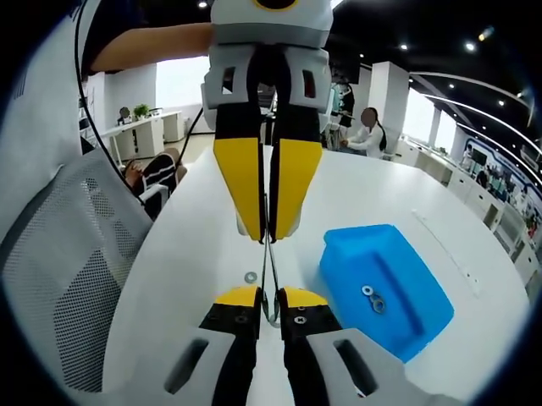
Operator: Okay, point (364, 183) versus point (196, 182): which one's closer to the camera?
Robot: point (196, 182)
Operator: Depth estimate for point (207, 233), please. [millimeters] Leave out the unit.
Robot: 254
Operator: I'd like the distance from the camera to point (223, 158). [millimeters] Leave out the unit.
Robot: 76
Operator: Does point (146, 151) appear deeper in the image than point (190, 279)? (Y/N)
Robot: Y
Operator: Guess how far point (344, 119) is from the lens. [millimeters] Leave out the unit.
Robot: 2092
